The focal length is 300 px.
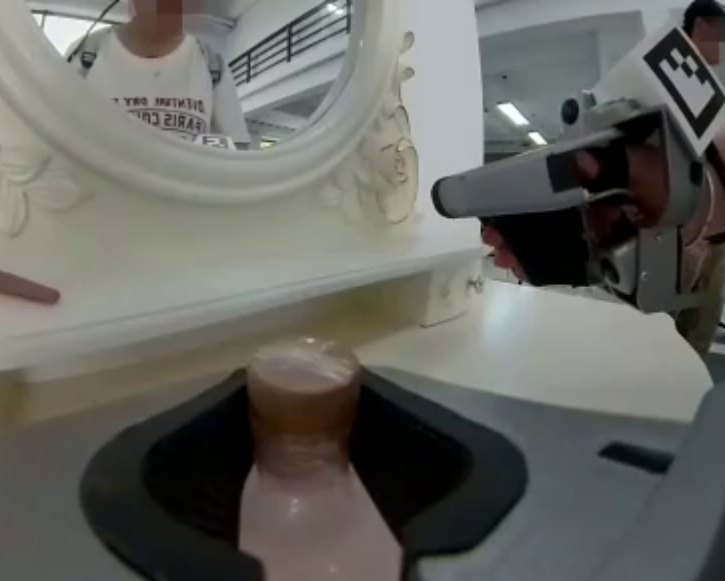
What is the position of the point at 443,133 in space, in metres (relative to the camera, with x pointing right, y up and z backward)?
(0.175, 0.306, -0.560)

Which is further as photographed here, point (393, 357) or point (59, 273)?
point (393, 357)

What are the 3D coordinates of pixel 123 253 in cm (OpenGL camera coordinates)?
(-18.3, 2.1, -18.7)

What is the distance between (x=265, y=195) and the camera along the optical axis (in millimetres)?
267

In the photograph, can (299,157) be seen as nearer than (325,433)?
No

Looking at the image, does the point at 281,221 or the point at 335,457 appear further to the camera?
the point at 281,221

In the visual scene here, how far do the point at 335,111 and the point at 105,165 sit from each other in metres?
0.269

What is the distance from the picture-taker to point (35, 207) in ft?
0.419

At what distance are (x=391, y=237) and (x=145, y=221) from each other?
0.339m

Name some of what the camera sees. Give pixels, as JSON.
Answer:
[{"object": "small bottle", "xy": [313, 513]}]

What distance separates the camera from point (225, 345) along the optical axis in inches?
10.73

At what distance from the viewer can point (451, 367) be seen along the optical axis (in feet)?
0.972

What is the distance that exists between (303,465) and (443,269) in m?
0.303

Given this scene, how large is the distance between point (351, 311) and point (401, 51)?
399 millimetres

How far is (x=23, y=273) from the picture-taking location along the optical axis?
0.132 m

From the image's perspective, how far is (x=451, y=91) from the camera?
0.575m

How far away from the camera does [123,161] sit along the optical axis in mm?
160

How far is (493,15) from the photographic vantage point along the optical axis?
6.678 ft
